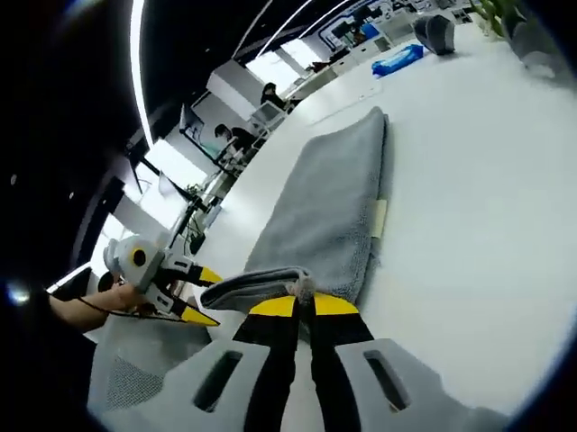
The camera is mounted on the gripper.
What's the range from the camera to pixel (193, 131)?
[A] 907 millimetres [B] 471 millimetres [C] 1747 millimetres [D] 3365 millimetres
C
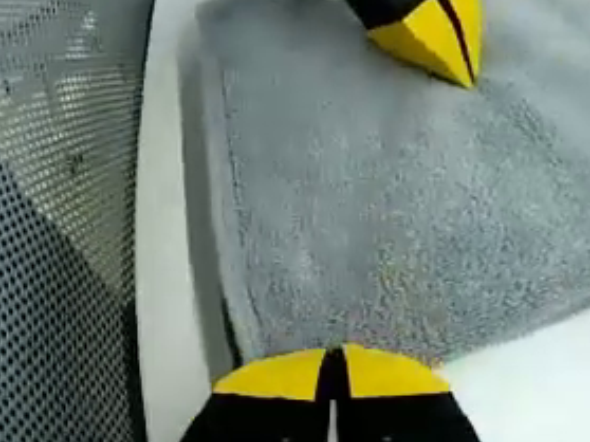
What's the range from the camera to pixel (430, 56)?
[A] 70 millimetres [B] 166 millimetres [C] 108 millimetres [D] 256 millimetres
B
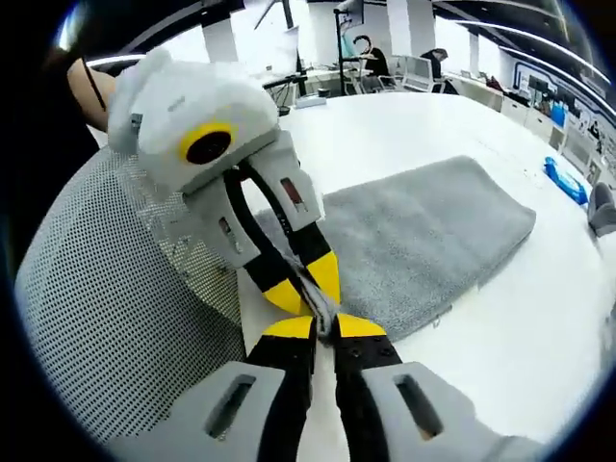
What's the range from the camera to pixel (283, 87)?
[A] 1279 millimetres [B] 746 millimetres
B
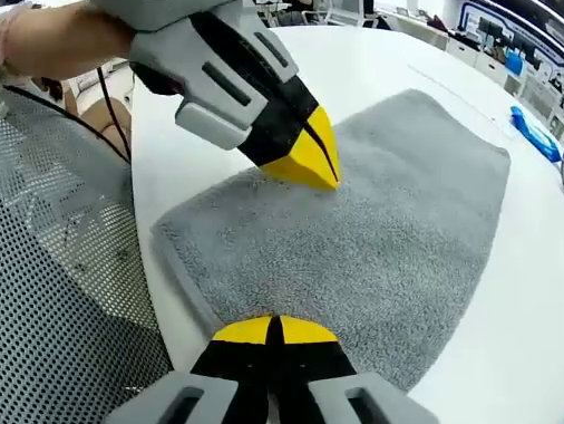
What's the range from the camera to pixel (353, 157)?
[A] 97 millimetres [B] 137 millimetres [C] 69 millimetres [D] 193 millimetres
D
